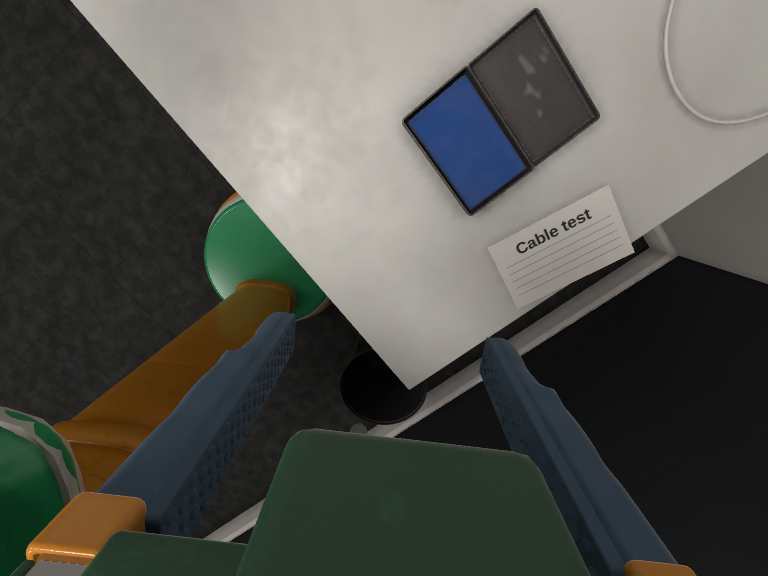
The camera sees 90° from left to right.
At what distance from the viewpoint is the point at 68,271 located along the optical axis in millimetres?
1266

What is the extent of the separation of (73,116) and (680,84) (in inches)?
56.55

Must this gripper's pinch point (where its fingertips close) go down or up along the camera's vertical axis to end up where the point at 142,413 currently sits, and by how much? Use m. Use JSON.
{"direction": "down", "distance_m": 0.138}

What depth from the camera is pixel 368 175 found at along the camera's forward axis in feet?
1.238

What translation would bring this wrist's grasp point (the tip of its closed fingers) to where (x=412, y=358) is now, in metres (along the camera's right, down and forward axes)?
(0.030, 0.056, 0.269)

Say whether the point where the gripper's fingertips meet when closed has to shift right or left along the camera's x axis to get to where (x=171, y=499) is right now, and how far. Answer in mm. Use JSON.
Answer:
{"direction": "left", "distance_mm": 42}

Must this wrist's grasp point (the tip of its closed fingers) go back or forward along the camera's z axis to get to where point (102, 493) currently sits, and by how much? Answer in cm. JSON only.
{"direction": "back", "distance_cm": 9.8}

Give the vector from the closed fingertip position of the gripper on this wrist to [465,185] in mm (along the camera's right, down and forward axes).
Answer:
(75, -120, 197)

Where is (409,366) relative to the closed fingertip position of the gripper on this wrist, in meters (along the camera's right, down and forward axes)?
(0.027, 0.066, 0.272)

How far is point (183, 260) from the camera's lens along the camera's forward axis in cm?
124.3

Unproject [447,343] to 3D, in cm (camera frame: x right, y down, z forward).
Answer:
(7.1, 6.2, 42.9)

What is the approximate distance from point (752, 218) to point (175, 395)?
1061 millimetres

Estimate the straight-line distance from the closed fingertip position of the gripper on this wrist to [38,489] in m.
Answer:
0.219

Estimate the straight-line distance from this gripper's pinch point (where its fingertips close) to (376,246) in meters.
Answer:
0.241

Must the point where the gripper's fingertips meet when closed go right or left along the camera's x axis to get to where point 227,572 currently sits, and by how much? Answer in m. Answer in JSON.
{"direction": "left", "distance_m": 0.023}

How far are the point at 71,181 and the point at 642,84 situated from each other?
4.771 ft

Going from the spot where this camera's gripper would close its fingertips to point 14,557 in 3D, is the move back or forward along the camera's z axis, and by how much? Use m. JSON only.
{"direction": "forward", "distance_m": 0.045}

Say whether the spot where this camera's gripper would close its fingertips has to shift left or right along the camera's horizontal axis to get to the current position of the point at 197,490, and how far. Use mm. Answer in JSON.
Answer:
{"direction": "left", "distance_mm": 42}

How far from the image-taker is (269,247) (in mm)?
1017

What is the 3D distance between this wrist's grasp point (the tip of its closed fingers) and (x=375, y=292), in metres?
0.248
